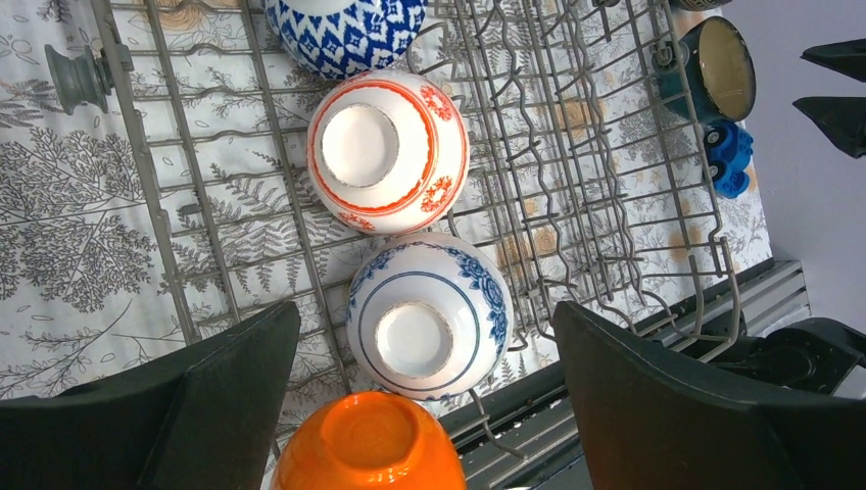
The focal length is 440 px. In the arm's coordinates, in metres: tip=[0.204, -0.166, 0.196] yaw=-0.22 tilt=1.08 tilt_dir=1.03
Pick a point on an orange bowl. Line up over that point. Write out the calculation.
Orange bowl: at (363, 445)
Spot straight below the gripper: (298, 303)
Offset right in the picture ≈ 0.014 m
Offset up in the picture ≈ -0.074 m
Picture right, in the arm's axes = (cos(yaw), sin(yaw)) = (cos(-0.22), sin(-0.22)) = (0.976, -0.218)
Picture up, in the arm's axes = (-sin(yaw), cos(yaw)) = (0.218, 0.976)
Move = offset right * picture right + offset up * picture up = 0.014 * (0.976, -0.218) + (-0.074) * (0.218, 0.976) = (-0.002, -0.075) m
New position = tip + move = (0.204, -0.166) + (-0.002, -0.075) = (0.202, -0.241) m
Length of the move = sqrt((-0.002)^2 + (-0.075)^2) = 0.075 m
Lined up to begin with (within 0.02 m)? 0.075 >= 0.02, so no
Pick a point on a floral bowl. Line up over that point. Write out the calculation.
Floral bowl: at (426, 316)
Spot straight below the gripper: (298, 303)
Offset right in the picture ≈ 0.053 m
Offset up in the picture ≈ -0.008 m
Picture right, in the arm's axes = (cos(yaw), sin(yaw)) = (cos(-0.22), sin(-0.22)) = (0.976, -0.218)
Picture up, in the arm's axes = (-sin(yaw), cos(yaw)) = (0.218, 0.976)
Move = offset right * picture right + offset up * picture up = 0.053 * (0.976, -0.218) + (-0.008) * (0.218, 0.976) = (0.050, -0.019) m
New position = tip + move = (0.204, -0.166) + (0.050, -0.019) = (0.254, -0.185) m
Length of the move = sqrt(0.050^2 + (-0.019)^2) = 0.053 m
Lined up to begin with (within 0.02 m)? 0.053 >= 0.02, so no
